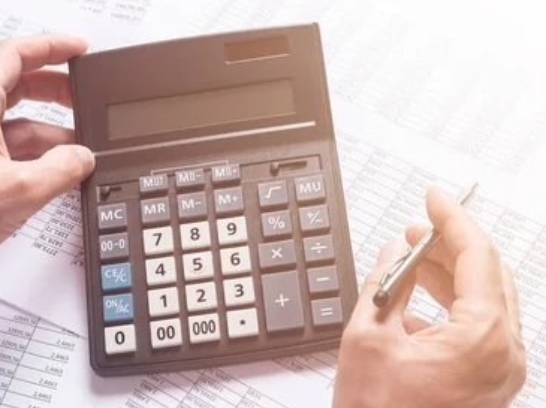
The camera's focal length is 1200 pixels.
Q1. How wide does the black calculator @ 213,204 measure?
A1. My estimate is 0.16 metres.

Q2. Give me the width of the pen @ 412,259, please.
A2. Maybe 0.01 metres.

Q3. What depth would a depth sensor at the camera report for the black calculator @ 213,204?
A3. Roughly 0.76 metres.

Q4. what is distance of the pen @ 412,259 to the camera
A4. Approximately 0.68 metres.

